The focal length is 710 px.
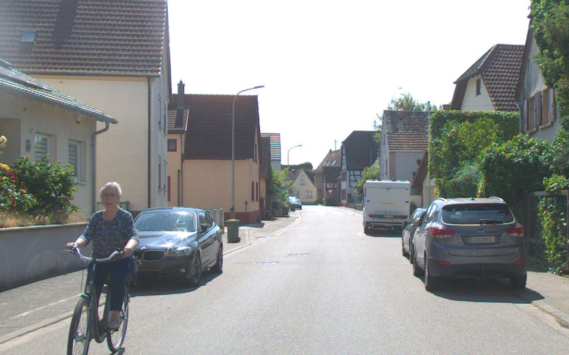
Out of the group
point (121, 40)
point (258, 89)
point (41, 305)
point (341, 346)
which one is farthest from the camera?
point (258, 89)

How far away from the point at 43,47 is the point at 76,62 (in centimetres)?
170

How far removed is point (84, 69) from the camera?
98.3 feet

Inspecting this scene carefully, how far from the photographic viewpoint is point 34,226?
49.3 feet

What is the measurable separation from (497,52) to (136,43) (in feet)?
64.2

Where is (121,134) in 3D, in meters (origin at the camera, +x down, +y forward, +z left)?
(-1.72, 30.02, 6.75)

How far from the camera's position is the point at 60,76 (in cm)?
2964

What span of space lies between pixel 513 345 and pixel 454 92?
3496 centimetres

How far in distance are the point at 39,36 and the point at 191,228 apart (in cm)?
1885

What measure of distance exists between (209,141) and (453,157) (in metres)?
27.4

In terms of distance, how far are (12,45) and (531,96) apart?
21.4 m

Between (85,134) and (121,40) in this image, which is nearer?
(85,134)

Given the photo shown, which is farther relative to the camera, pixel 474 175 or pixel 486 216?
pixel 474 175

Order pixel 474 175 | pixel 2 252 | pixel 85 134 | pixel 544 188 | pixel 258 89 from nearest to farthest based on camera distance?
1. pixel 2 252
2. pixel 544 188
3. pixel 474 175
4. pixel 85 134
5. pixel 258 89

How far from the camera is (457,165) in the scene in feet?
83.7

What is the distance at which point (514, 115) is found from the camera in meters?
31.7

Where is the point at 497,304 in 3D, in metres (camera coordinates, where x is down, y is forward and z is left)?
(1.90, 10.85, -3.35)

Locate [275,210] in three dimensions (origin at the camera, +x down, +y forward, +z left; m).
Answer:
(3.09, 68.29, 0.87)

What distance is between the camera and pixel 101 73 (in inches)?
1174

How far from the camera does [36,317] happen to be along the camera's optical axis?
10.5 meters

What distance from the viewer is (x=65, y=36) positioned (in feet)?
103

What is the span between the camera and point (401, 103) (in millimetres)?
73794

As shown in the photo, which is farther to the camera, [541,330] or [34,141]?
[34,141]
